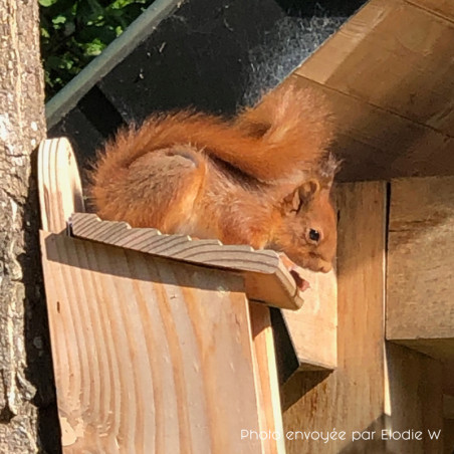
Q1. what is distance of the wooden plank seen at 200,251 to the camera
(in meters)
A1. Approx. 1.31 metres.

